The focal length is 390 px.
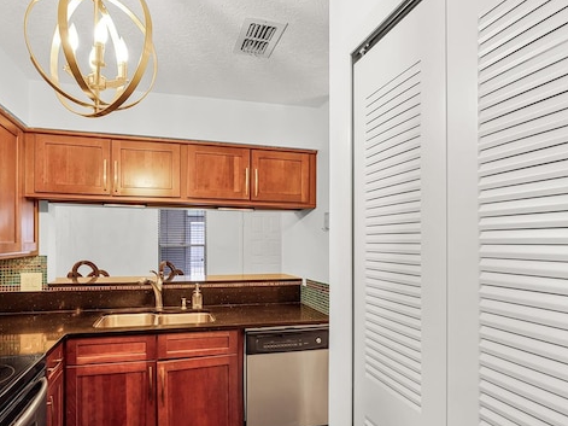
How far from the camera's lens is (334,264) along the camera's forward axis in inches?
61.0

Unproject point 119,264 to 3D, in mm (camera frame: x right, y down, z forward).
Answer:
(-1423, 450, 3285)

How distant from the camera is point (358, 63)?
1404 mm

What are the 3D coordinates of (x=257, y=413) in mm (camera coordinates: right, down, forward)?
(-176, 1288, 2524)

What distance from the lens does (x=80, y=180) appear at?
2576mm

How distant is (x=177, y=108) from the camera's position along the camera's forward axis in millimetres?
2976

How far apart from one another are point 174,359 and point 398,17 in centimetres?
213

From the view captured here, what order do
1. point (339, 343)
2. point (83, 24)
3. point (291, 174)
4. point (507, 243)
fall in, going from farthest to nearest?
point (291, 174) > point (83, 24) > point (339, 343) > point (507, 243)

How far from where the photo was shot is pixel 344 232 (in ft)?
4.85

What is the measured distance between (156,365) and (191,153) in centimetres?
147

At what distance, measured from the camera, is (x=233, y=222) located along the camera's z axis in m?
3.60

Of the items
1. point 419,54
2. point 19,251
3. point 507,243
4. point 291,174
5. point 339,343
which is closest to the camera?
point 507,243

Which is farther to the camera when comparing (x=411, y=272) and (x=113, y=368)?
(x=113, y=368)

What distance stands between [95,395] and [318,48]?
7.87 ft

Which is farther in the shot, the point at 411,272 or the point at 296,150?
the point at 296,150

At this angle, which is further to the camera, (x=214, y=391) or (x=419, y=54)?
(x=214, y=391)

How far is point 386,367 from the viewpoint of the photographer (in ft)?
3.94

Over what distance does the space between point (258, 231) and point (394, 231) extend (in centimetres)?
246

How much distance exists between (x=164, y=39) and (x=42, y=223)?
160 centimetres

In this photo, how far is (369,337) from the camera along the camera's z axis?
4.30 feet

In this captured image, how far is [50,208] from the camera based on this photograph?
8.99 ft

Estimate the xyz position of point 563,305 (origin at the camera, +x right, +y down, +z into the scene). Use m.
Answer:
(0.46, 0.15, 0.70)

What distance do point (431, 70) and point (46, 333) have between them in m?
2.30
